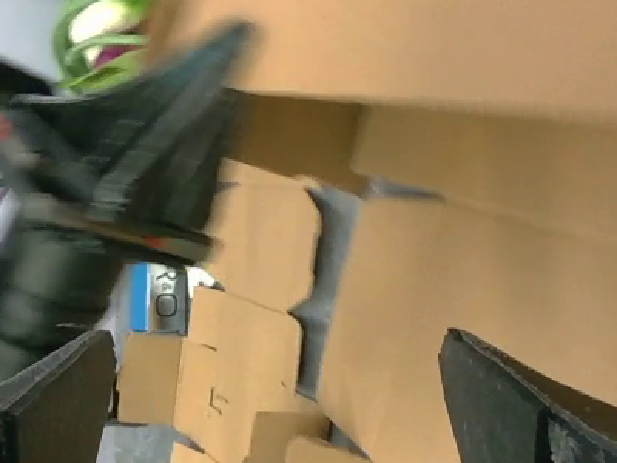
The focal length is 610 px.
Quick one: depth of the greens at (79,11)? In cm, please. Return JSON.

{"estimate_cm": 71.0}

Quick one: depth of point (26,118)? In cm, please. Return JSON.

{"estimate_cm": 26.0}

Quick one: depth of point (221,335)? In cm, please. Return JSON.

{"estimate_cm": 56.1}

